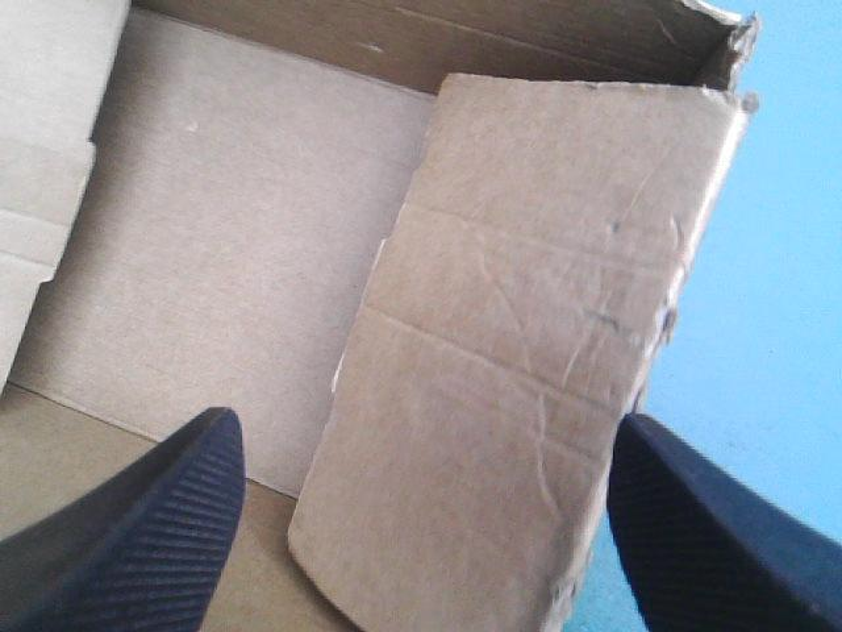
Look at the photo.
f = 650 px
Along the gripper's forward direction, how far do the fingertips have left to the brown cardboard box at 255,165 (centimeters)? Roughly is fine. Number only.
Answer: 18
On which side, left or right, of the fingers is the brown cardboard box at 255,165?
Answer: left
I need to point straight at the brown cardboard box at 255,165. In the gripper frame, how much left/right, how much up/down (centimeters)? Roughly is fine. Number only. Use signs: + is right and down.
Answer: (-7, -2)
